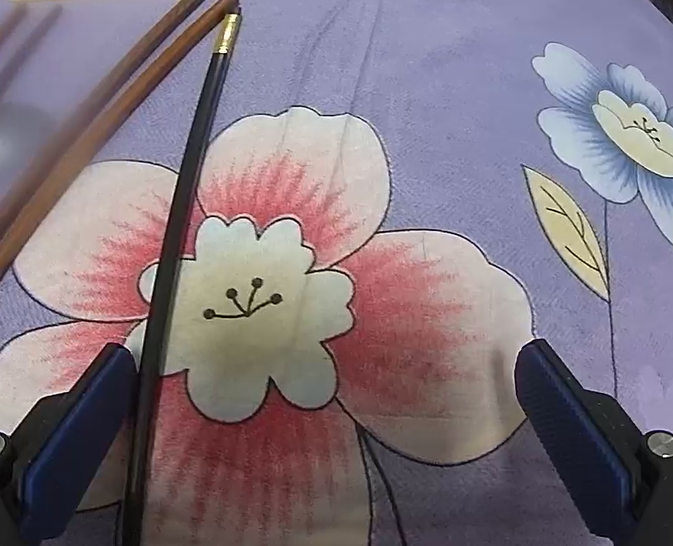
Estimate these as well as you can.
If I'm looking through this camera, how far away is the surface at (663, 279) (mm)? 159 mm
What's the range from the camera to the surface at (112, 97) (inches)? 6.4 in
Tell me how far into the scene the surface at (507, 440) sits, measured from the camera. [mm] 122 mm
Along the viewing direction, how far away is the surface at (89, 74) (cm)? 16.8 cm
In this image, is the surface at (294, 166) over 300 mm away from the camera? no
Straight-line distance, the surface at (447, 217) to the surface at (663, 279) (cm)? 9.8 cm
